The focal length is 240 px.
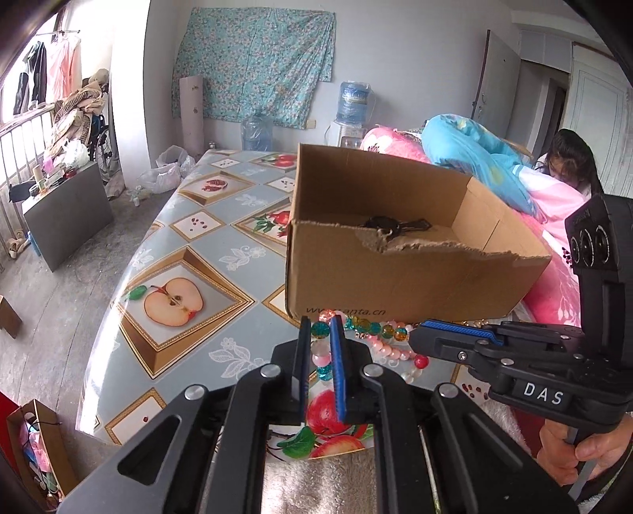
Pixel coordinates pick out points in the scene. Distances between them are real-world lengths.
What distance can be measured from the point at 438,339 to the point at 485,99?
2.955 metres

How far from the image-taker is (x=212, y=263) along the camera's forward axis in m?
0.278

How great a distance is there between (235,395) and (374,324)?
189mm

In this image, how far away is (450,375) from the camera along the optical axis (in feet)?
0.659

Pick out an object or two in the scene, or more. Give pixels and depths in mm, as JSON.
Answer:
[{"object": "table", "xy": [185, 245], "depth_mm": 294}]

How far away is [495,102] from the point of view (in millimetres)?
1691

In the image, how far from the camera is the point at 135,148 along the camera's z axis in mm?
1228

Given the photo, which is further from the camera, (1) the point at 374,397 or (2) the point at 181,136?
(2) the point at 181,136

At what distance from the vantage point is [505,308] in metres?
0.236

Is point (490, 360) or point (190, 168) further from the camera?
point (190, 168)

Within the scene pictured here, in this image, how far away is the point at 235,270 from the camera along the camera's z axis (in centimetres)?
27.7

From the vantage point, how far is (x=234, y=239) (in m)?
0.320

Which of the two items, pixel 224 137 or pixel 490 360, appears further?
pixel 224 137

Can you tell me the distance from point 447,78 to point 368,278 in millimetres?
2639

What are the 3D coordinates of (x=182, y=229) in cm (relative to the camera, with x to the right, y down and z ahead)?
(-19.9, -5.5, 31.8)

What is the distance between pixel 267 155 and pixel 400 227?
0.423 meters

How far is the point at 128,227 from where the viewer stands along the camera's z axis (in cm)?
107.2

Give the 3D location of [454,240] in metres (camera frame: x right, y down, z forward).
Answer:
(0.241, -0.045, 0.377)
